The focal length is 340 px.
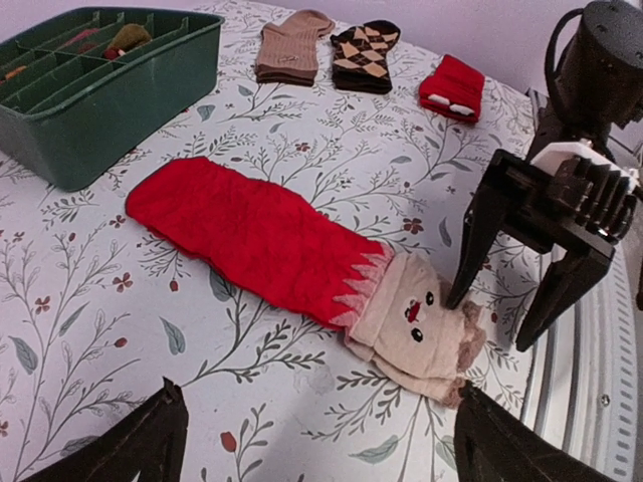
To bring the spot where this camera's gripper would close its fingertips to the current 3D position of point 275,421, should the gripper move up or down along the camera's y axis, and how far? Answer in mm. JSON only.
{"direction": "down", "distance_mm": 45}

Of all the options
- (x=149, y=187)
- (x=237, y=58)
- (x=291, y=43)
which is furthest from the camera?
(x=291, y=43)

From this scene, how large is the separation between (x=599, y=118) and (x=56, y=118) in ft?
1.172

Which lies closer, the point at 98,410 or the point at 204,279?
the point at 98,410

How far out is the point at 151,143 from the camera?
28.5 centimetres

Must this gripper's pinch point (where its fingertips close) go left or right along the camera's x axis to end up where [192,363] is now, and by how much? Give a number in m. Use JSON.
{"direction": "left", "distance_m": 0.071}

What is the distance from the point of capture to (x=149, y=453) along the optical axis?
7.3cm

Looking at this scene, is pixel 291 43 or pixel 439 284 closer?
pixel 439 284

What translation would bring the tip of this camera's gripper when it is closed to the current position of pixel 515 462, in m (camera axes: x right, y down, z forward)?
(0.044, 0.000, -0.037)

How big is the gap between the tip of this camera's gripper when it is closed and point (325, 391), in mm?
88

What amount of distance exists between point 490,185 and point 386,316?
0.329ft

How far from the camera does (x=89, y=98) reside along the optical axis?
19.4 cm

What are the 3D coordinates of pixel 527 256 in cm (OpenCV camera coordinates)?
(18.3, 1.8, 26.2)

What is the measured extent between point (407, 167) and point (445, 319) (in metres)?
0.162

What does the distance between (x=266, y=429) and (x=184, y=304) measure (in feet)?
0.289

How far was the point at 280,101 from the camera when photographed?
1.162ft

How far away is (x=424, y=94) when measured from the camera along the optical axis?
1.300 feet

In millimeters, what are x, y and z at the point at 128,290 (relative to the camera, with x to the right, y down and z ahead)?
(-121, 34, 193)

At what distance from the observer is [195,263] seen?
0.701ft

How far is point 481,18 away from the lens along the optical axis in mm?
524

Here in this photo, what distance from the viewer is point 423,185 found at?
0.975ft

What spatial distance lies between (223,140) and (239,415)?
0.234 m

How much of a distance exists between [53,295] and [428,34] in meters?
0.741

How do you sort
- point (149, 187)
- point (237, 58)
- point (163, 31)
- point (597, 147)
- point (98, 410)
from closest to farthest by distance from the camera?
point (98, 410)
point (597, 147)
point (149, 187)
point (163, 31)
point (237, 58)

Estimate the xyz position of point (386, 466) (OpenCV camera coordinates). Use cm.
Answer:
(3.6, 12.2, 15.1)

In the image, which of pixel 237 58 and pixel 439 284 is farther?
pixel 237 58

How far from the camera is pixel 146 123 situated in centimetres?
27.4
